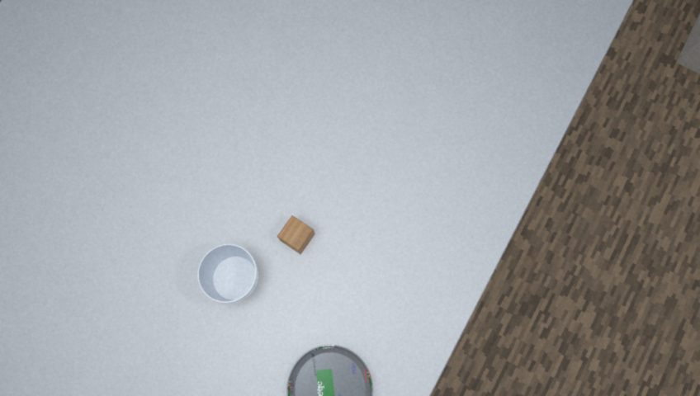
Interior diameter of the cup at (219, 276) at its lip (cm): 9.1 cm
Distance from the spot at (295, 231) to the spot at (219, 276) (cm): 15.7 cm
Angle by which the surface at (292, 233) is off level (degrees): 0°
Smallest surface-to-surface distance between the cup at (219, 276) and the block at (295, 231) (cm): 5.4 cm
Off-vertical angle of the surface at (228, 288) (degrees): 90°
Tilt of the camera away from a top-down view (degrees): 15°
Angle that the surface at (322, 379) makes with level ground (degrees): 0°
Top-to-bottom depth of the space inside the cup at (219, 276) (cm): 6.4 cm
